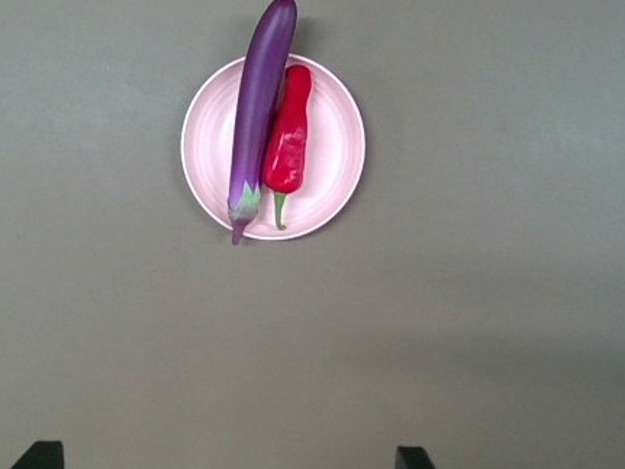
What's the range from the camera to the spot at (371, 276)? The spot at (371, 276) sits about 0.651 meters away.
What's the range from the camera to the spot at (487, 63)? The spot at (487, 63) sits about 0.629 meters away.
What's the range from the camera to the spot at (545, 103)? The spot at (545, 103) sits about 0.635 meters away.
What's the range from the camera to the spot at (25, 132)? The spot at (25, 132) sits about 0.624 meters away.
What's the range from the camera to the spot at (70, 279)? The spot at (70, 279) sits about 0.643 meters away.
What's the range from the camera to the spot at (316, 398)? The spot at (316, 398) sits about 0.666 meters away.
